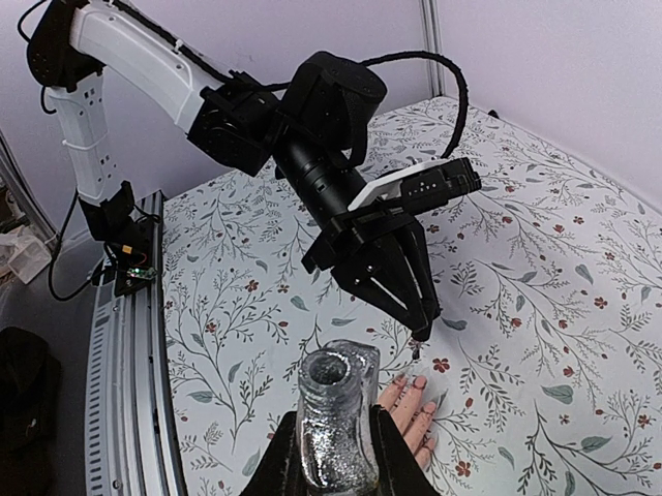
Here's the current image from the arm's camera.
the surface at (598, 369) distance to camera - 26.0 cm.
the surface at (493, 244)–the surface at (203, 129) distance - 35.5 cm.
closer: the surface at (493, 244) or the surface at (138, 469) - The surface at (138, 469).
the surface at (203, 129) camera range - 28.4 cm.
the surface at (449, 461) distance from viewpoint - 24.5 cm.
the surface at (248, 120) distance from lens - 27.5 cm.
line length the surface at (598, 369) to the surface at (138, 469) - 47.7 cm.
